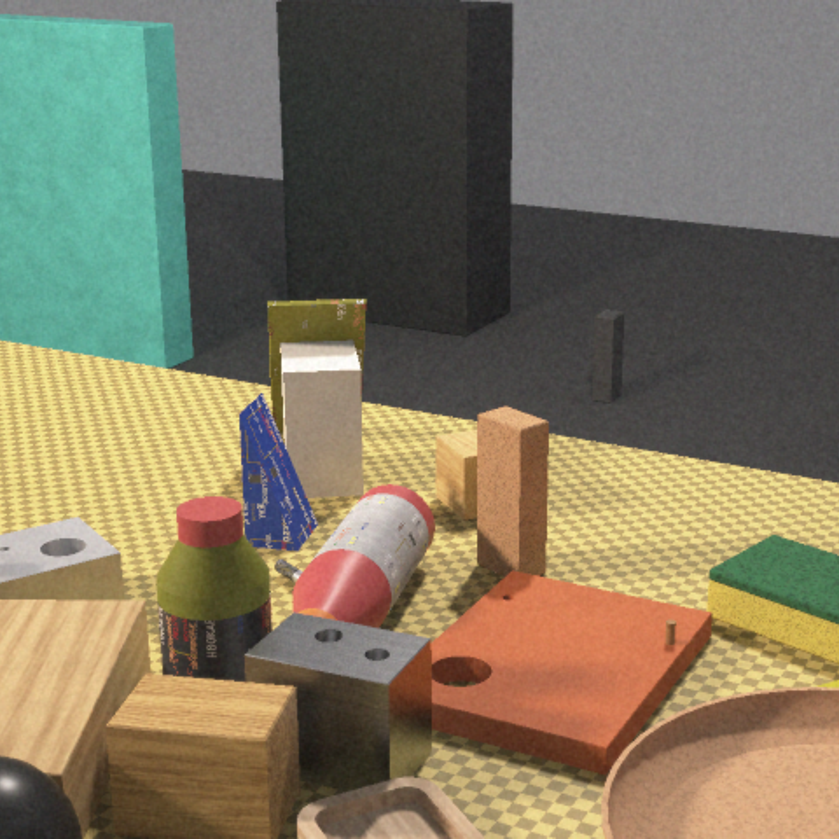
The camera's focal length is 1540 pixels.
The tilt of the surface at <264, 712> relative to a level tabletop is 0°.
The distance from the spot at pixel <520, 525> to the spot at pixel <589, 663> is 5 inches.
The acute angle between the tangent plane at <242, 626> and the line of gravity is 0°.
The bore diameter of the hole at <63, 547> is 1 inch.
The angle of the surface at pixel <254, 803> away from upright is 0°.
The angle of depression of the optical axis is 19°.
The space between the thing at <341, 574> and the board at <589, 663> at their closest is 1 inch.
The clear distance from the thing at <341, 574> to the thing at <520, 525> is 1 inch.
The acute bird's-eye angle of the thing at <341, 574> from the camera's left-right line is 75°.
